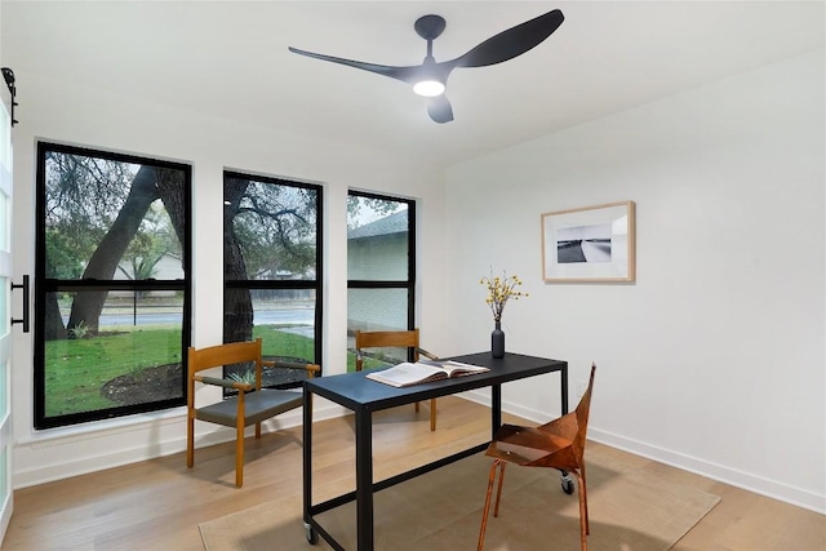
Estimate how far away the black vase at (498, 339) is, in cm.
267.2
